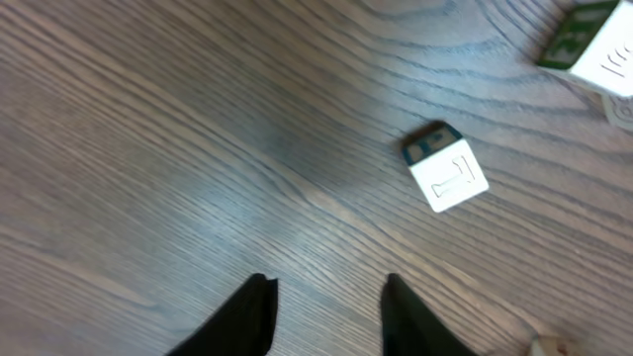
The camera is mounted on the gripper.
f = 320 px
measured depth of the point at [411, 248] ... 21.2 centimeters.
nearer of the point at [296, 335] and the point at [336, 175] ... The point at [336, 175].
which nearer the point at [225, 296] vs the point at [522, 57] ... The point at [522, 57].
